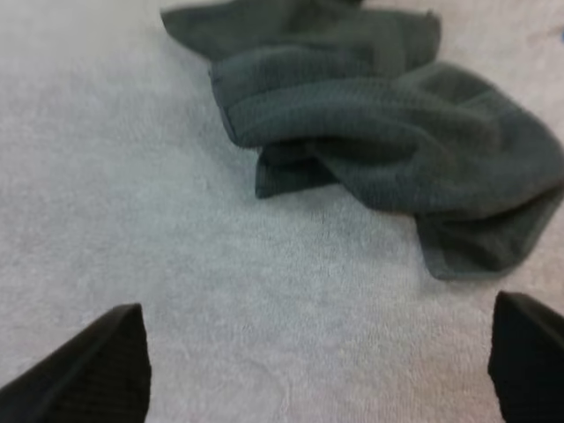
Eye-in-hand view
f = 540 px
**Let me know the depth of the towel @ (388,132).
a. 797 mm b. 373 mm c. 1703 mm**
b

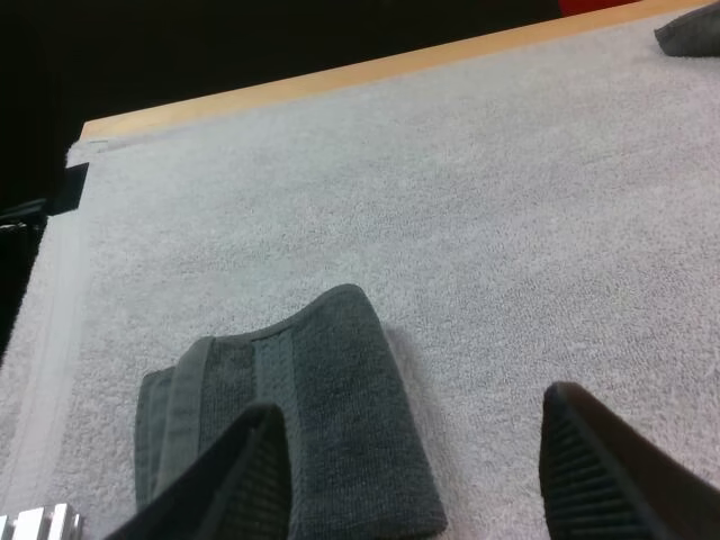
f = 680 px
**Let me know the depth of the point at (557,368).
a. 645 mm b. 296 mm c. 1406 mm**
b

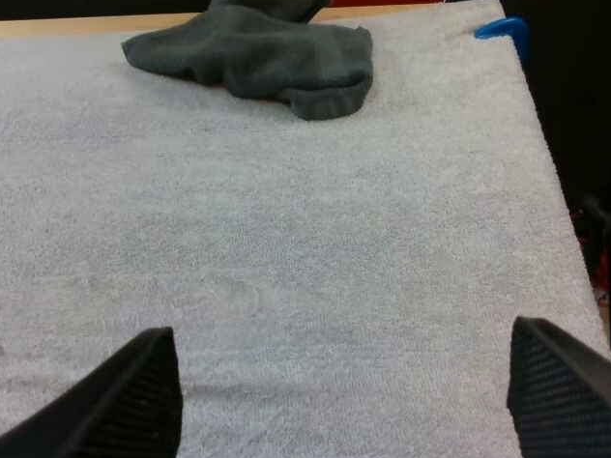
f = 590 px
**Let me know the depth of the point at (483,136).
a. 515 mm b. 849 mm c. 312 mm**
a

